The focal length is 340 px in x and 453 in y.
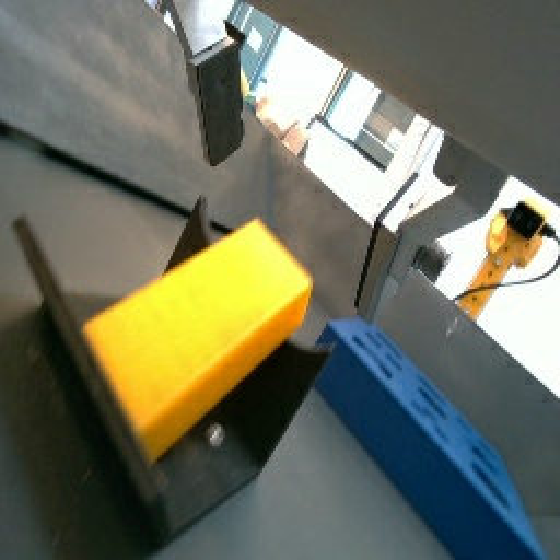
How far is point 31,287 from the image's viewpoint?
0.615 feet

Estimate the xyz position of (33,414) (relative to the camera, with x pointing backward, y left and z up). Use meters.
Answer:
(-0.139, 0.099, -0.042)

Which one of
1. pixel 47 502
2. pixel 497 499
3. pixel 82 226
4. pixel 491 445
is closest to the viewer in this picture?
pixel 47 502

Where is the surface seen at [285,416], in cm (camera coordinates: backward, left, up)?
(-19.2, -0.7, -5.8)

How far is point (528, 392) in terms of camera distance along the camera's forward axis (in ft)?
1.63

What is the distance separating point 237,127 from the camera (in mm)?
161

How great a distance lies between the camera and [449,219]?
9.7 centimetres

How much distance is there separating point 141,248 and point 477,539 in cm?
35.0

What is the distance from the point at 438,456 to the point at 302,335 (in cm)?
19.2

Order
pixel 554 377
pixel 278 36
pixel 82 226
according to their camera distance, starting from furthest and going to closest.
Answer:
pixel 278 36, pixel 554 377, pixel 82 226

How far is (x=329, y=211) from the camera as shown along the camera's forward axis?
26.25 inches

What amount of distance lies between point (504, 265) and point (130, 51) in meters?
0.62

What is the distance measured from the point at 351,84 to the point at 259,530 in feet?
15.07

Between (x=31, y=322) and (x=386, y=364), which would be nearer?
(x=31, y=322)

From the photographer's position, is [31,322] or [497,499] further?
[497,499]

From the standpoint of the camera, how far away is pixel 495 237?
1.907 feet

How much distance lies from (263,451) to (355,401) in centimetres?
16.5

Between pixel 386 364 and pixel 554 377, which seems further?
pixel 554 377

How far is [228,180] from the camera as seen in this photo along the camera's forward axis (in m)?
0.57

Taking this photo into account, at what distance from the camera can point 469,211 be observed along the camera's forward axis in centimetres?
9.1

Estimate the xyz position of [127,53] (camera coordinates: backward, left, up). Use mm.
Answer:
(-409, 176, 205)

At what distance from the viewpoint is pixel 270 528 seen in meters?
0.18

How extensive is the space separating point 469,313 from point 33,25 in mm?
663
